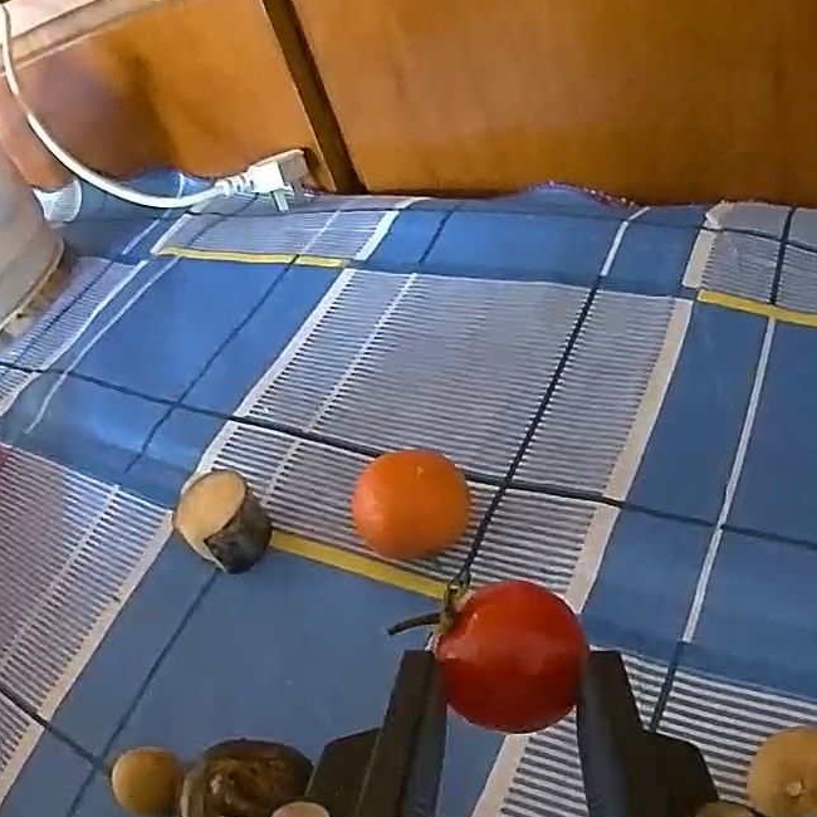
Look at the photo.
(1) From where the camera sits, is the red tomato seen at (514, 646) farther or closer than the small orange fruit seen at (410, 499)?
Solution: closer
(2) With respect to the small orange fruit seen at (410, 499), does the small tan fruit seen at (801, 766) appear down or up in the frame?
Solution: down
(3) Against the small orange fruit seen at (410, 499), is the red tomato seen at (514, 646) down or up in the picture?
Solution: down
